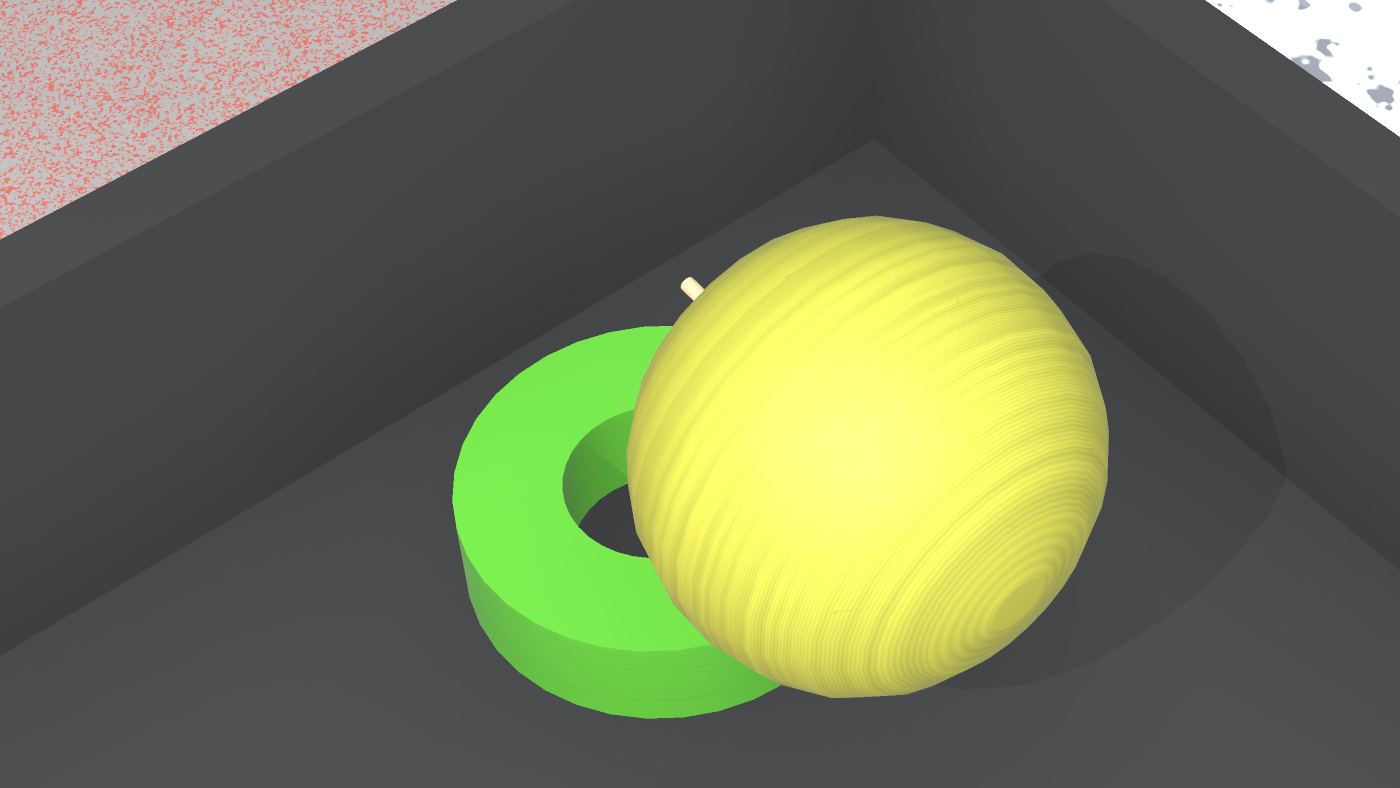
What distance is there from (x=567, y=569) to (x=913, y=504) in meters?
0.085

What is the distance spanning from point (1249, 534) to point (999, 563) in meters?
0.096

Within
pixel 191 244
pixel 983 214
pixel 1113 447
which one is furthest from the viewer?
pixel 983 214

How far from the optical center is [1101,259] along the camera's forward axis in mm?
455

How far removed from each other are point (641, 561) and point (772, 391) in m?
0.072

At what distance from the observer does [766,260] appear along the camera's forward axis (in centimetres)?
36.5

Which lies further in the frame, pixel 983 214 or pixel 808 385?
pixel 983 214

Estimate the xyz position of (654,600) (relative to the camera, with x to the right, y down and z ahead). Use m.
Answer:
(-0.007, 0.033, 0.408)

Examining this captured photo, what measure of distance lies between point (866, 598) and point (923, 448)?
2.2 cm

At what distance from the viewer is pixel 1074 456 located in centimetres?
35.8

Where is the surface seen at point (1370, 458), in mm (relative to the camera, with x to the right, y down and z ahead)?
(109, 10, 419)

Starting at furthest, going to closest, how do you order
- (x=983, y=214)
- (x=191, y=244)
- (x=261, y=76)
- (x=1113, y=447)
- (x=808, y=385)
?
(x=261, y=76)
(x=983, y=214)
(x=1113, y=447)
(x=191, y=244)
(x=808, y=385)

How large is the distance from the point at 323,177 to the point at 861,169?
12.5cm

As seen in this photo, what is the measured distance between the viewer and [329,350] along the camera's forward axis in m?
0.436

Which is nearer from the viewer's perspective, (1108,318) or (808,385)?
(808,385)

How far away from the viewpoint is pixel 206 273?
406 mm

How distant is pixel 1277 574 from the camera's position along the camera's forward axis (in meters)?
0.429

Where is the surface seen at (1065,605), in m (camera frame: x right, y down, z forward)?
(0.061, 0.035, 0.427)

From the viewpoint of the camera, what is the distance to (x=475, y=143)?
16.83 inches

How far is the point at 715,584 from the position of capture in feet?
1.177

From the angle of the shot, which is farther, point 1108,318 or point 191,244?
point 1108,318

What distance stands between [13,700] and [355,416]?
75mm

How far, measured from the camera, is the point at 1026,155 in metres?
0.458
